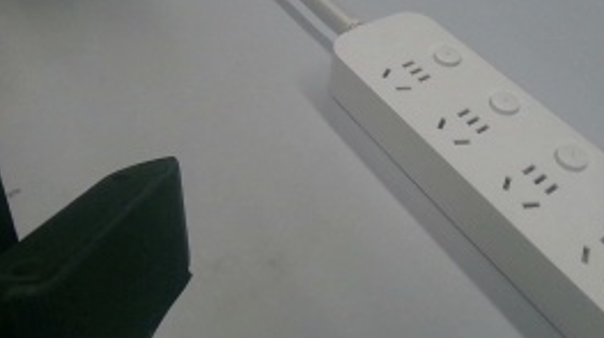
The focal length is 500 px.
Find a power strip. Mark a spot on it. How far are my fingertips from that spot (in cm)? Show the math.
Where the fingertips would meet: pixel (397, 173), depth ≈ 11.2 cm
Power strip: pixel (531, 191), depth ≈ 21.0 cm
Forward = object depth - fingertip depth = 21.0 - 11.2 = 9.8 cm
Right of the fingertips ≈ 6.5 cm
Down from the fingertips ≈ 1.4 cm
Distance = √(forward² + right² + down²) = √(9.8² + 6.5² + 1.4²) = 11.8 cm
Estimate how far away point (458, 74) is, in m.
0.258
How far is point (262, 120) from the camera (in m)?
0.267
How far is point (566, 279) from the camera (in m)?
0.187
